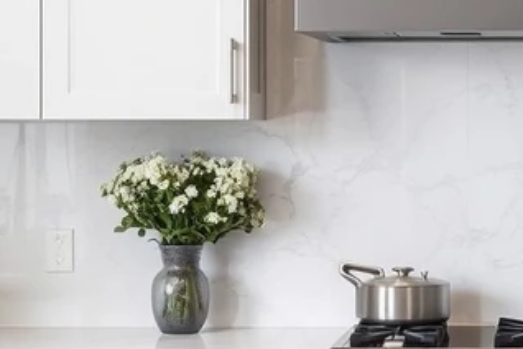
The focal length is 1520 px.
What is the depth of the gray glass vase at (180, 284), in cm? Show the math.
Edges: (180, 245), (180, 335)
Real span ≈ 22.2 cm
Span in the image = 335 - 245 = 90 px
Distance = focal length * real span / span in the image = 1520 * 22.2 / 90 = 374.9 cm
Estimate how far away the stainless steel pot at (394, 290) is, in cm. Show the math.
Edges: (343, 278), (449, 286)
Real span ≈ 25.6 cm
Span in the image = sqrt((449 - 343)^2 + (286 - 278)^2) = 106 px
Distance = focal length * real span / span in the image = 1520 * 25.6 / 106 = 367.1 cm
